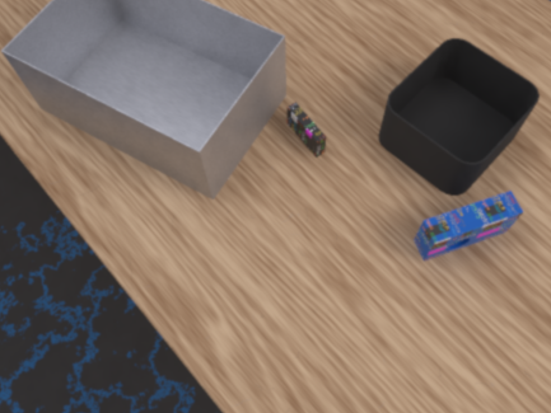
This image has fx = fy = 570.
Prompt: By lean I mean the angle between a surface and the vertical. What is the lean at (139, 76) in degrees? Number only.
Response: 90

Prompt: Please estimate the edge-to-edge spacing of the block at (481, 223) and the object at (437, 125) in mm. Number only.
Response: 38

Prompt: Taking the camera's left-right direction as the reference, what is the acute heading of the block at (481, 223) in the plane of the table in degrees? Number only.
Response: 19

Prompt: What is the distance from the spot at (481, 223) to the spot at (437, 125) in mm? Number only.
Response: 188

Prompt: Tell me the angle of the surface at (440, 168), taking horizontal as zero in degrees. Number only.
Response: 90

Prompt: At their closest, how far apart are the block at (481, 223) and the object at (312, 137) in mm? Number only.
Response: 171

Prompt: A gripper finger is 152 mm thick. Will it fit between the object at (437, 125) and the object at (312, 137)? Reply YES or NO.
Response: NO

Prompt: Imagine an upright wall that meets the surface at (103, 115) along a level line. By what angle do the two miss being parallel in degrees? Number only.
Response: 0

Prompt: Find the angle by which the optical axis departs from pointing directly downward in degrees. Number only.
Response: 25

